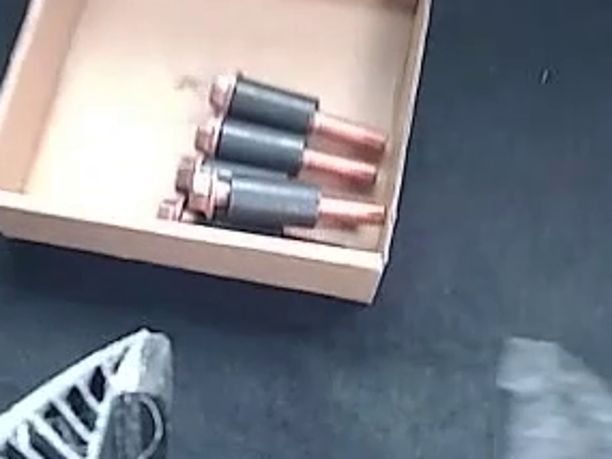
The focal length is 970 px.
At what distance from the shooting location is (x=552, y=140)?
0.40 metres

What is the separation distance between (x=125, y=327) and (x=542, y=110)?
0.19 m

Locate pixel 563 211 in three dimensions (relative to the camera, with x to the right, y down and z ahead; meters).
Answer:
(0.098, -0.007, 0.386)

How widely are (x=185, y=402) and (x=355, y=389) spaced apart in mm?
62

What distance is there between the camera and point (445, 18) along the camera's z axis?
0.41 m

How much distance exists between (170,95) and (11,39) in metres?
0.07

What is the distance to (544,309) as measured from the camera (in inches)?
14.62

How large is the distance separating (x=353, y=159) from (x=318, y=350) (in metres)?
0.08

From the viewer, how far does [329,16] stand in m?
0.41

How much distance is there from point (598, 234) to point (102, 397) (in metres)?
0.30

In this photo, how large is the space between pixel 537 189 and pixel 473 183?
2.4 cm

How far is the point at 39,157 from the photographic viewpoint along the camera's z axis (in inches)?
15.09

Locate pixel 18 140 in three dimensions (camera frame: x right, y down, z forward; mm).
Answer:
(-110, -34, 365)

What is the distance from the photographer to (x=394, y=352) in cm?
36.3

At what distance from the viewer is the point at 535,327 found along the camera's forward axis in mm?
369

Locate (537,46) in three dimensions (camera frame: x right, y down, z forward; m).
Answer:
(0.095, -0.076, 0.412)

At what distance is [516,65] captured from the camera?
40.9 centimetres

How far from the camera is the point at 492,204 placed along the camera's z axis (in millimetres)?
386
